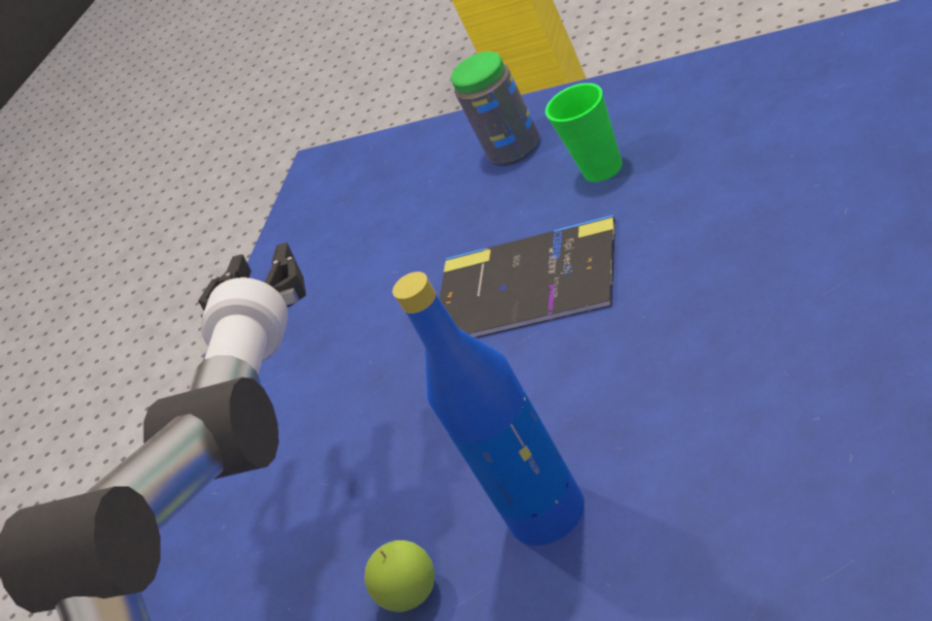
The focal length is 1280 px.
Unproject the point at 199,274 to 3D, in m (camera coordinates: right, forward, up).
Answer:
(-0.734, 3.539, 0.100)

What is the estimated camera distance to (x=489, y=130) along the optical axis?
161.2cm

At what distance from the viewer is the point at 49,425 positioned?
3.30 m

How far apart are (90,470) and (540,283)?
197.0cm

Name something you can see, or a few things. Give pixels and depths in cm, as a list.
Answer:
- cup (585, 130): 148.6 cm
- bottle (492, 422): 107.4 cm

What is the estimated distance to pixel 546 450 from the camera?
1127mm

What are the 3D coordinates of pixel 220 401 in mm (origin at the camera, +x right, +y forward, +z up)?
(-202, 1057, -75)

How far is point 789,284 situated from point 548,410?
0.895ft

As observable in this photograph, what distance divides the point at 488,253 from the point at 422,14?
108.90 inches

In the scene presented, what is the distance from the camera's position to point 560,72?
2549 mm

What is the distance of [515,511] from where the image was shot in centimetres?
114.7

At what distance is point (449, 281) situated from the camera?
1508mm

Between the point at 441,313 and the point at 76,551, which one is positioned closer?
the point at 76,551

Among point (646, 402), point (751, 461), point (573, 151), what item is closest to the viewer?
point (751, 461)

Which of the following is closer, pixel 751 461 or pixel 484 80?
pixel 751 461

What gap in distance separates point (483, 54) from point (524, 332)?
0.40 meters

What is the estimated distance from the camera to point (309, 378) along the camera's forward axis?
1.50 m

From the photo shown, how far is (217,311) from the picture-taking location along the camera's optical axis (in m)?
1.20
